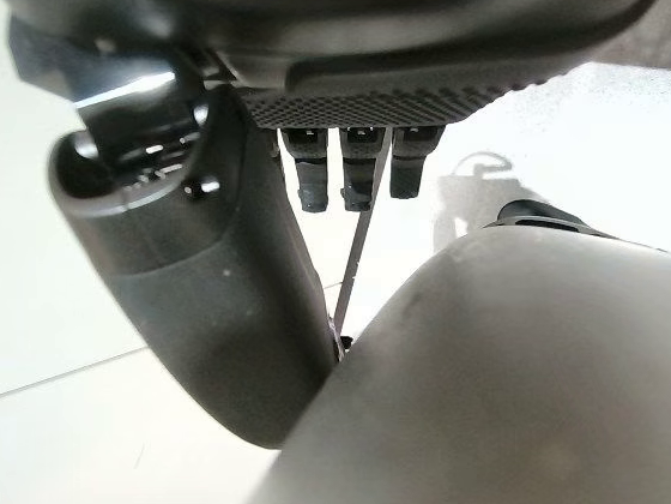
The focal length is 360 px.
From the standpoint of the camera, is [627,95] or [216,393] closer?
[216,393]

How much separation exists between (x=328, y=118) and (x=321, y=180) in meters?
0.098

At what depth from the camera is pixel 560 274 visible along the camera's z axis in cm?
9.0

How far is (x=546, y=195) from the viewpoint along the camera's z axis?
0.580m

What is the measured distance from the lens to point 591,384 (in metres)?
0.066

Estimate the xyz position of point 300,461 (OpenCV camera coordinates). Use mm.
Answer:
(-6, 38, 64)

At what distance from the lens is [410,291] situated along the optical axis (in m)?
0.100

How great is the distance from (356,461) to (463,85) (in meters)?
0.072

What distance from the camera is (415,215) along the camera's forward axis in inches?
26.00

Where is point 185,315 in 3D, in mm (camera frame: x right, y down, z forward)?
(-26, 11, 60)

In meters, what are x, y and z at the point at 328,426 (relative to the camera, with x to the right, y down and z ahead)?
(-0.001, 0.033, 0.067)

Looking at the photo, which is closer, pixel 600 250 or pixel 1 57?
pixel 600 250

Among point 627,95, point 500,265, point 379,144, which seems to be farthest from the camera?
point 627,95

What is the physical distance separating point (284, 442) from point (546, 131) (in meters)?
0.637

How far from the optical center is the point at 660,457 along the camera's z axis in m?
0.055

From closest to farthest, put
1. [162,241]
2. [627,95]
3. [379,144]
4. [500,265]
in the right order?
[162,241] < [500,265] < [379,144] < [627,95]

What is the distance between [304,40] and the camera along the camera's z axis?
0.183 feet

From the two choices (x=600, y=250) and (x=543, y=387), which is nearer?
(x=543, y=387)

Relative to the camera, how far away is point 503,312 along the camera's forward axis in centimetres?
8.2

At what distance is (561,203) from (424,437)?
61.8 cm

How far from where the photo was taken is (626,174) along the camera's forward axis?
0.543 metres

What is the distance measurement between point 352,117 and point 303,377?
0.061m

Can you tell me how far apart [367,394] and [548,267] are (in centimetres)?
5.7
